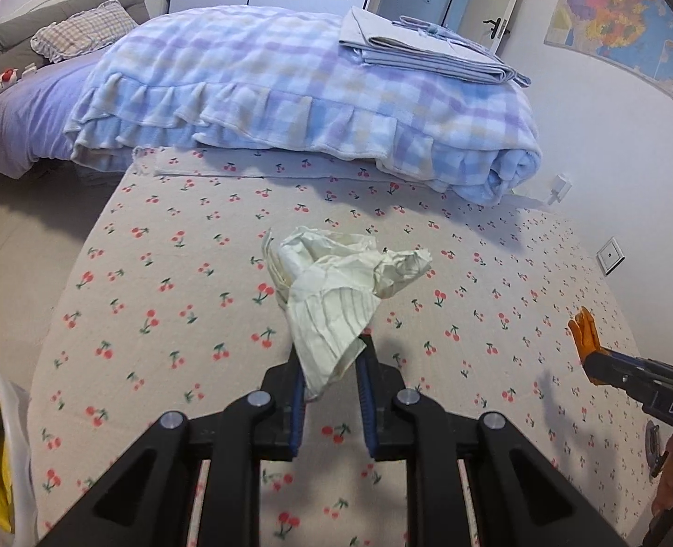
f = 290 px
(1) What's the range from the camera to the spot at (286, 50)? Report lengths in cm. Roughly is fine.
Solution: 25 cm.
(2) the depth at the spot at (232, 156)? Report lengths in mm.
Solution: 290 mm.
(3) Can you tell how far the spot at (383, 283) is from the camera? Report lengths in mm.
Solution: 120 mm.
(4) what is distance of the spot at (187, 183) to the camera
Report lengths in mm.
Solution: 261 mm.
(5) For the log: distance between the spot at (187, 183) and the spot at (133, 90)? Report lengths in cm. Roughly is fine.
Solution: 17 cm.
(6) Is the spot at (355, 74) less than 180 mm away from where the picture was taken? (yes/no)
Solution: No.
